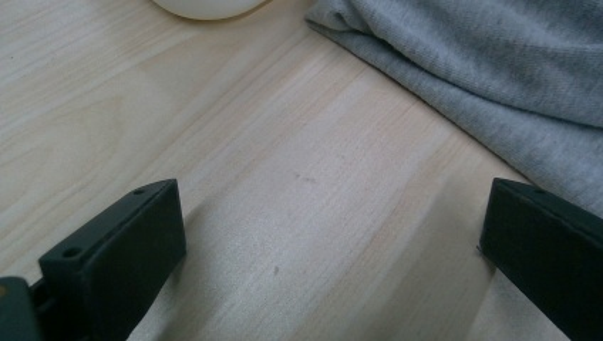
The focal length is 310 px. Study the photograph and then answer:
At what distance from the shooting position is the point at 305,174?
0.109 metres

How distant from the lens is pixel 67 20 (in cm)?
14.3

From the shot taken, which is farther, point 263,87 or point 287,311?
point 263,87

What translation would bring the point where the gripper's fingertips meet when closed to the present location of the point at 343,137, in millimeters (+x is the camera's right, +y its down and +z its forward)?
(6, -20, 2)

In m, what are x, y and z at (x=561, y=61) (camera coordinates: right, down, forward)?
(0.082, -0.035, 0.097)

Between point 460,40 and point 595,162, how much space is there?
0.060 m

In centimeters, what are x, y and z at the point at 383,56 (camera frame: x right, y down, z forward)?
(3.3, -4.6, 12.4)

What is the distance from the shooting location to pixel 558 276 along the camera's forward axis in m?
0.065

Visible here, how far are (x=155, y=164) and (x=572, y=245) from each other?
11.9cm

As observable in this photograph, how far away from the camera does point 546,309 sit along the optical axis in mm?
68

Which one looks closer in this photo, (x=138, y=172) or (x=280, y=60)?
(x=138, y=172)

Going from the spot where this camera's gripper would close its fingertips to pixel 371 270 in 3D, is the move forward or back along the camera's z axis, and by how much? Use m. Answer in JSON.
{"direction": "back", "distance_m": 0.019}

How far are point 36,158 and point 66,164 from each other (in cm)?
1.2

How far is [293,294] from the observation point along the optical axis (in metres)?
0.092

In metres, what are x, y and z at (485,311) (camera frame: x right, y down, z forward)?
(0.054, 0.042, 0.090)

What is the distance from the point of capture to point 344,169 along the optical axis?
11.0 cm

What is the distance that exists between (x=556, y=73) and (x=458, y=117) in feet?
0.101

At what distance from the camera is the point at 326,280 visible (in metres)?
0.094

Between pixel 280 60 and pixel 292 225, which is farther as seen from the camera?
pixel 280 60

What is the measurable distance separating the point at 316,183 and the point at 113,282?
66 millimetres

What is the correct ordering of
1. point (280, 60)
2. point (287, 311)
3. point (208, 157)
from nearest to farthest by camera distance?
point (287, 311) → point (208, 157) → point (280, 60)

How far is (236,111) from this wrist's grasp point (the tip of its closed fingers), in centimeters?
4.7

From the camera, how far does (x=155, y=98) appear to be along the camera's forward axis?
0.123m

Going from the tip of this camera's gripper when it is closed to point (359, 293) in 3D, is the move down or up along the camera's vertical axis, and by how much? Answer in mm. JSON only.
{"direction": "down", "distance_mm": 29}

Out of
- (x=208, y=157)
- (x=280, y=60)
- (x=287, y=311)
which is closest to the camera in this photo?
(x=287, y=311)

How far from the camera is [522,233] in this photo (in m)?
0.073

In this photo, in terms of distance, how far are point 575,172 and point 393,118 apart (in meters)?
0.060
